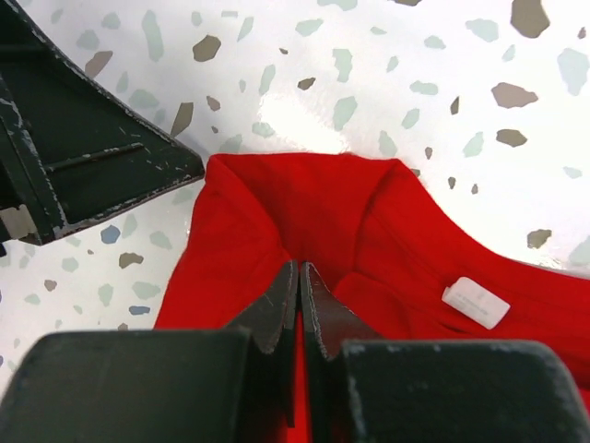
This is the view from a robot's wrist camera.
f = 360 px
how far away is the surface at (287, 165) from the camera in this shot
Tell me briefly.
In camera coordinates, the surface at (287, 165) has a depth of 20.1 cm.

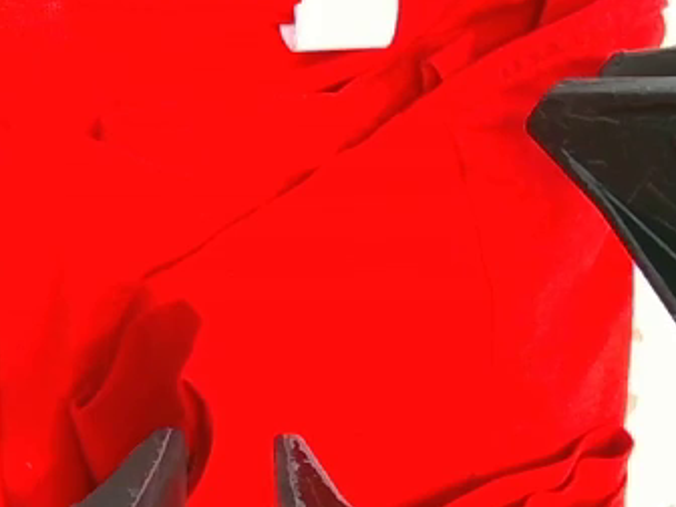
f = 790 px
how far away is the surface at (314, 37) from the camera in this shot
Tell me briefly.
In camera coordinates, the surface at (314, 37) has a depth of 19.7 cm.

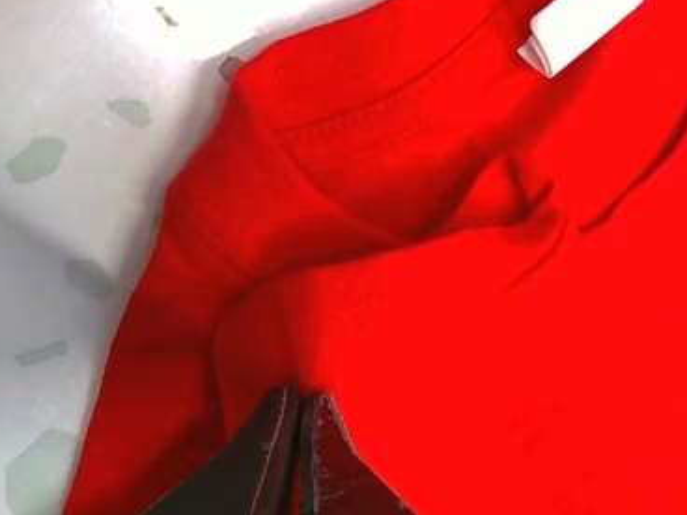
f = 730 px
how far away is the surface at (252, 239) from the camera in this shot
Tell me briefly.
In camera coordinates, the surface at (252, 239) has a depth of 15.1 cm.

